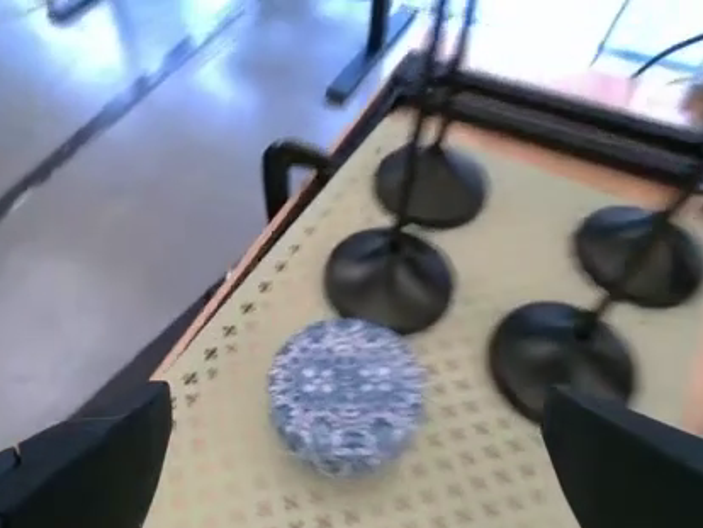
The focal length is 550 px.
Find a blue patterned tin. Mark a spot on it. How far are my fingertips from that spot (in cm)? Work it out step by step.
Where the fingertips would meet: at (355, 407), depth ≈ 11.0 cm
Blue patterned tin: at (345, 394), depth ≈ 21.6 cm
Forward = object depth − fingertip depth = 21.6 − 11.0 = 10.6 cm
Right of the fingertips ≈ 0.6 cm
Down from the fingertips ≈ 1.4 cm
Total distance = √(forward² + right² + down²) = √(10.6² + 0.6² + 1.4²) = 10.7 cm
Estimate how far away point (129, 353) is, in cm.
141.9
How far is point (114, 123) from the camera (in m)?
1.976
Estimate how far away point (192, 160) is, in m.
1.857
